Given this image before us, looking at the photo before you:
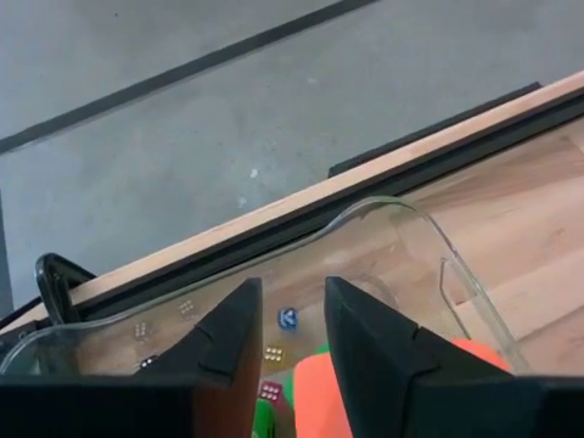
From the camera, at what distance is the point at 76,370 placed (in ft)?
0.965

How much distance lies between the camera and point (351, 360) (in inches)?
3.38

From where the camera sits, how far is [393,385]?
0.218ft

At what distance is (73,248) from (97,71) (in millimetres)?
785

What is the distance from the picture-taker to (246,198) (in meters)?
1.294

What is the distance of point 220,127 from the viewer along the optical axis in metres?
1.414

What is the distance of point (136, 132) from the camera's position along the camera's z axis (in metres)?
1.431

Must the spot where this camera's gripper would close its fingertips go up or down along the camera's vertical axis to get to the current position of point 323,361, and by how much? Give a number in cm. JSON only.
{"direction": "down", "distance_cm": 3.5}

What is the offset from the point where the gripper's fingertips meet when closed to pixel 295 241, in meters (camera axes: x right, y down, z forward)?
(0.001, -0.001, 0.221)

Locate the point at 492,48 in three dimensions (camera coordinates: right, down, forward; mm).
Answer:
(719, -619, 1482)

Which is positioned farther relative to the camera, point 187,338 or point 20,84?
point 20,84

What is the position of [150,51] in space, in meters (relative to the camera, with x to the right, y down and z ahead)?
(-0.592, -0.698, 1.596)

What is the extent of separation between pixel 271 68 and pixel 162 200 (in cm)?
65.9

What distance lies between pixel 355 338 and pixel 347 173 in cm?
26.9

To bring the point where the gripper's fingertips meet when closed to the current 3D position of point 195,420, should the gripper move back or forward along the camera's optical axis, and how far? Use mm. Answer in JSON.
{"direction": "back", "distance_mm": 74}

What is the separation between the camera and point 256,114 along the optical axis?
4.682ft

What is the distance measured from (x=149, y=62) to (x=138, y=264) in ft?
4.897

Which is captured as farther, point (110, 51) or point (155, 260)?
point (110, 51)

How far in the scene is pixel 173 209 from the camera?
1.290 m

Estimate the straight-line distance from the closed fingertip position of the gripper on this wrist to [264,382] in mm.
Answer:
202

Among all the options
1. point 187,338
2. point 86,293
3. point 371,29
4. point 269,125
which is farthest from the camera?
point 371,29

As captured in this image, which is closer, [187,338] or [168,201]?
[187,338]

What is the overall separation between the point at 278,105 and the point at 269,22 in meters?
0.432

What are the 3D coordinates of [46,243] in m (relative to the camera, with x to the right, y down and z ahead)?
(-0.833, 0.084, 1.265)

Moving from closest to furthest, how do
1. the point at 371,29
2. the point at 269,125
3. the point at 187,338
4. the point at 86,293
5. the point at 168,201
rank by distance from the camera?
the point at 187,338
the point at 86,293
the point at 168,201
the point at 269,125
the point at 371,29

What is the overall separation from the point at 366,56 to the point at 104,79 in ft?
3.438

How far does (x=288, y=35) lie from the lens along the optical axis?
157.5 centimetres
